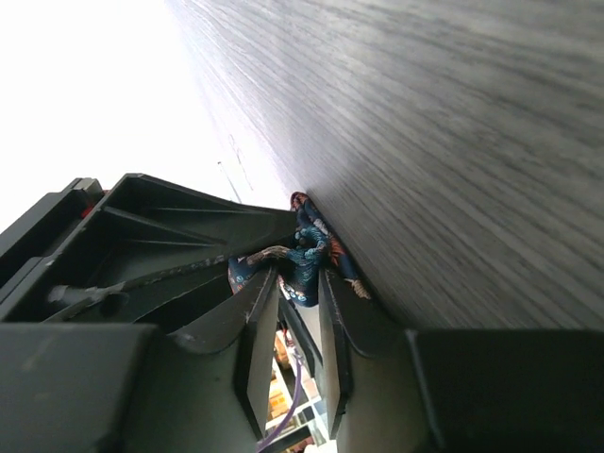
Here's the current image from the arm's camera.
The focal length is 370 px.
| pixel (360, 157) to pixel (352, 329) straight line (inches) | 2 |
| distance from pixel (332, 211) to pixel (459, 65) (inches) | 4 |
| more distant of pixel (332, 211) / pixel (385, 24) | pixel (332, 211) |
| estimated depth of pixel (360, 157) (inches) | 4 |
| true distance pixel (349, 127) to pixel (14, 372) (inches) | 3 |
